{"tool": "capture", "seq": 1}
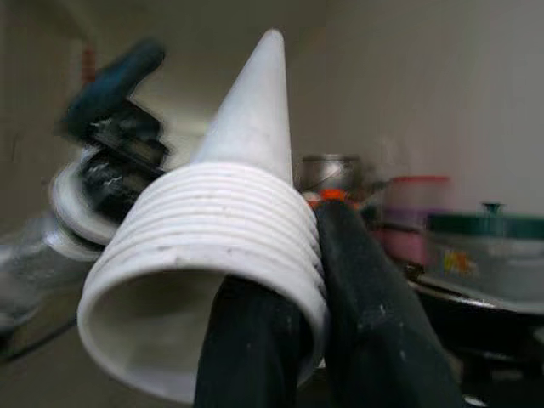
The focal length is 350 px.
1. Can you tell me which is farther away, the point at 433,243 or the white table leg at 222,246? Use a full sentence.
Of the pair the point at 433,243 and the white table leg at 222,246, the one farther out is the point at 433,243.
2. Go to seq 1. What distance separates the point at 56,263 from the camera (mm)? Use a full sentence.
Judging by eye, the point at 56,263 is 259 mm from the camera.
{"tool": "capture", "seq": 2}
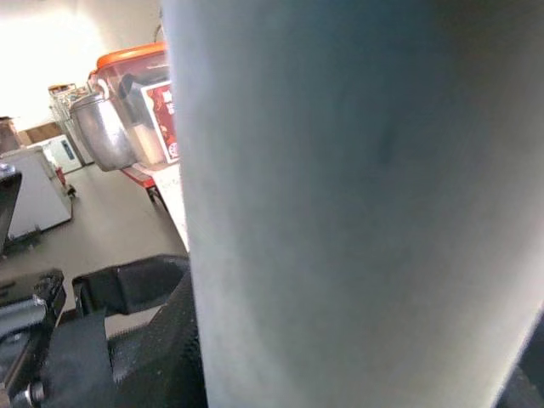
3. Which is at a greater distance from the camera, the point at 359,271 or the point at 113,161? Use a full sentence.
Between the point at 359,271 and the point at 113,161, the one lying at greater depth is the point at 113,161.
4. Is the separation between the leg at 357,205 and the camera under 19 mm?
No.
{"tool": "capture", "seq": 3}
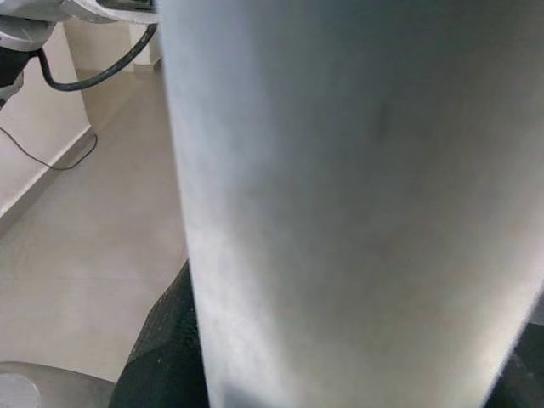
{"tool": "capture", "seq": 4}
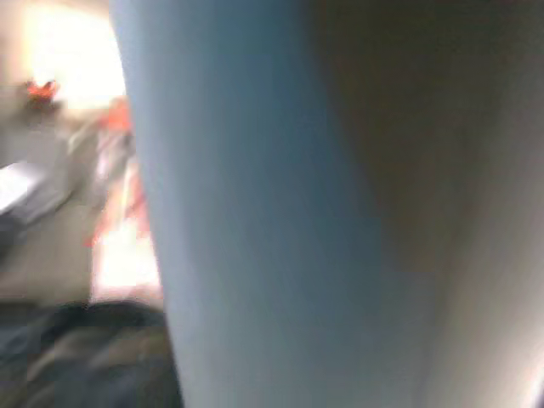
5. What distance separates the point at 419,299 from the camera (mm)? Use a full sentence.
Looking through the camera, the point at 419,299 is about 59 mm away.
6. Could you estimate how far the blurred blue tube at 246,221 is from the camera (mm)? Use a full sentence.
The blurred blue tube at 246,221 appears at a camera distance of 56 mm.
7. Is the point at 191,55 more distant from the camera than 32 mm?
Yes.
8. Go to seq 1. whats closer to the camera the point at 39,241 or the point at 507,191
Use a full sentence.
Between the point at 507,191 and the point at 39,241, the nearer to the camera turns out to be the point at 39,241.
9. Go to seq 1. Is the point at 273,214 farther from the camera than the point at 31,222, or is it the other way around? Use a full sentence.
Looking at the point at 273,214 and the point at 31,222, the one further back is the point at 31,222.
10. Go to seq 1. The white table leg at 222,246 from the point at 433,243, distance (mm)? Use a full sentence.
The vector from the white table leg at 222,246 to the point at 433,243 has a length of 904 mm.
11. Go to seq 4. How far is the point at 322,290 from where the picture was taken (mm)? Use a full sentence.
The point at 322,290 lies at roughly 57 mm from the camera.
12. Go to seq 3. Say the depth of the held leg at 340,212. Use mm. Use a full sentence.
The camera sees the held leg at 340,212 at a depth of 49 mm.
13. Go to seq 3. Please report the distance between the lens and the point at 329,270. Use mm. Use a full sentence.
Measured from the camera, the point at 329,270 is 53 mm away.
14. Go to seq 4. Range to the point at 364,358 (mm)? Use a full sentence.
Measured from the camera, the point at 364,358 is 63 mm away.
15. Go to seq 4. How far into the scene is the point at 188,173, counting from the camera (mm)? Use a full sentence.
The z-distance from the camera to the point at 188,173 is 58 mm.
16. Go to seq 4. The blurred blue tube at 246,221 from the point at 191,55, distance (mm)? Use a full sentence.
The blurred blue tube at 246,221 and the point at 191,55 sit about 26 mm from each other.
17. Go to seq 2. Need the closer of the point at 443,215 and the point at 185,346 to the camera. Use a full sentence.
Of the two, the point at 443,215 and the point at 185,346, the one nearest the camera is the point at 443,215.
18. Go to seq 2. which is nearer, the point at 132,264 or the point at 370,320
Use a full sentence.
When the point at 132,264 and the point at 370,320 are compared by distance to the camera, the closer is the point at 370,320.
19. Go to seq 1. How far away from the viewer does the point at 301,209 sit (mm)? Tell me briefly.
The point at 301,209 is at a depth of 75 mm.
